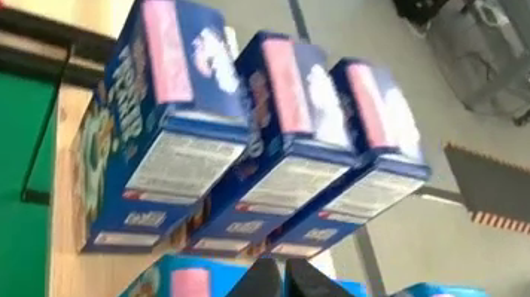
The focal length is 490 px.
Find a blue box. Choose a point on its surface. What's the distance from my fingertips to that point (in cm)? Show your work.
Where the fingertips would meet: pixel (290, 283), depth ≈ 10.9 cm
Blue box: pixel (301, 153), depth ≈ 20.9 cm
Ahead = object depth - fingertip depth = 20.9 - 10.9 = 10.0 cm
Right of the fingertips ≈ 1.4 cm
Down from the fingertips ≈ -3.9 cm
Distance = sqrt(ahead^2 + right^2 + down^2) = sqrt(10.0^2 + 1.4^2 + (-3.9)^2) = 10.8 cm
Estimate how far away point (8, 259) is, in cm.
38.4
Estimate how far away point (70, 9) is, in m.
0.537
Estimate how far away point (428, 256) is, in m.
2.018
